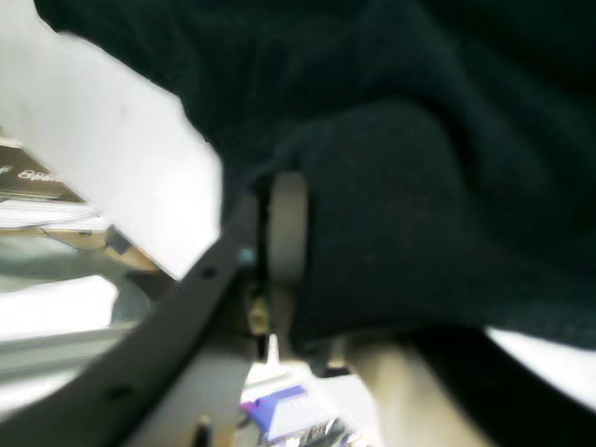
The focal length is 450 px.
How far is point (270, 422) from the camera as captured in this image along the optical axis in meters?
0.407

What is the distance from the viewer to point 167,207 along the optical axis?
1.153 ft

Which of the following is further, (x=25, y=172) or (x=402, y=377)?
(x=25, y=172)

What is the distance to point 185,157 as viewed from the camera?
336 mm

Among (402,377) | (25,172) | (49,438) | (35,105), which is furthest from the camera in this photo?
(25,172)

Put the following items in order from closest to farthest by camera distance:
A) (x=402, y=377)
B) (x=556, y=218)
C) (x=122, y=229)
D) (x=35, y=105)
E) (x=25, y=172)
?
(x=402, y=377), (x=556, y=218), (x=122, y=229), (x=35, y=105), (x=25, y=172)

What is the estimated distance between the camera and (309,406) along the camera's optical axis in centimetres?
42.6

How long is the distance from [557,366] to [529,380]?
123mm

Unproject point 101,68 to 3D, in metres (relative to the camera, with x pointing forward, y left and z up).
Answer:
(0.435, 0.186, 0.147)

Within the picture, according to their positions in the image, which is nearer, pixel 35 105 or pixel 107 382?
pixel 107 382

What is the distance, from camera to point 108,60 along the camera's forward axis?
427 millimetres

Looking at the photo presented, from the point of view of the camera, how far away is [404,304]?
8.1 cm

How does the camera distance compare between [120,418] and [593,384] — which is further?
[593,384]

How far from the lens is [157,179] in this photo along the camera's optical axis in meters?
0.363

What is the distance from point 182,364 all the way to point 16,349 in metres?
0.265

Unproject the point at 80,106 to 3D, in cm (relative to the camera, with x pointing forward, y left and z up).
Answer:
(46.6, 22.0, 11.9)

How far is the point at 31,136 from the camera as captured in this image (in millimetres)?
565

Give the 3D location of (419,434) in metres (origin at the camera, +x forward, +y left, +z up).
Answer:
(0.069, -0.019, -0.033)

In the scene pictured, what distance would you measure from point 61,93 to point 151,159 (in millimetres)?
213

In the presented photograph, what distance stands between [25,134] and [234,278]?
0.607 metres

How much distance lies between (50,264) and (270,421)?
83.4 centimetres

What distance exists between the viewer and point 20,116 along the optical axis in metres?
0.597

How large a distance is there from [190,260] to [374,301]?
0.261 m
